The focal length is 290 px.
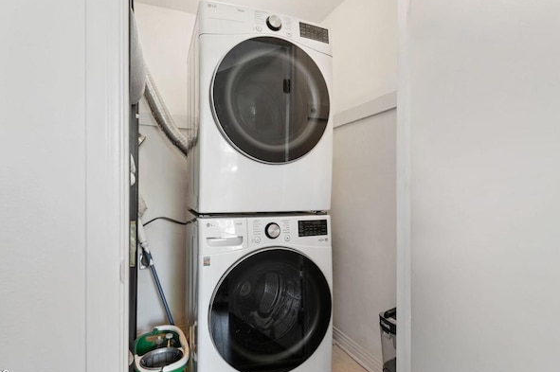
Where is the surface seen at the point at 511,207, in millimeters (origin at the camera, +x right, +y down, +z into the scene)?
(392, 38, 500)

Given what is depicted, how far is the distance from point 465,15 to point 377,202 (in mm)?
1163

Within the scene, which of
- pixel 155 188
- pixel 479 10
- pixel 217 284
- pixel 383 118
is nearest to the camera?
pixel 479 10

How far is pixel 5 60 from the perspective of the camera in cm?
41

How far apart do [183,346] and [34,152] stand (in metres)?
1.26

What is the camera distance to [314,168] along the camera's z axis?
1.40 meters

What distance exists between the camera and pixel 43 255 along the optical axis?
0.42m

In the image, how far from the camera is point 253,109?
4.37 feet

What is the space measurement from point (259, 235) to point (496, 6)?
1.03 metres

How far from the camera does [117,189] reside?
1.53ft

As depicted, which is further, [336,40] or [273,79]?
[336,40]

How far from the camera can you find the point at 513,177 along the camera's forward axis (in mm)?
498

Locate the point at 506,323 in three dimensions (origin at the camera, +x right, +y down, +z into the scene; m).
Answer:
(0.39, 0.24, 0.50)

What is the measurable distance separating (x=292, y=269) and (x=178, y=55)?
1.68 metres

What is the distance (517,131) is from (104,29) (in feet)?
2.27

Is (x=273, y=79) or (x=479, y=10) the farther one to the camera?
(x=273, y=79)

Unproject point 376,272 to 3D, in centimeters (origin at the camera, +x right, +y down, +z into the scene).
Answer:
(54, 49, 163)

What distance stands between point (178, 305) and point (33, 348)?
1.67 meters

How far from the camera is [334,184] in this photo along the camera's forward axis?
205 cm

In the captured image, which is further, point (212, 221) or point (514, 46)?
point (212, 221)

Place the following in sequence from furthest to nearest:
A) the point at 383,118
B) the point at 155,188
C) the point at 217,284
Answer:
the point at 155,188
the point at 383,118
the point at 217,284

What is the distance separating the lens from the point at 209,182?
125cm

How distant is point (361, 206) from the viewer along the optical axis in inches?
70.0
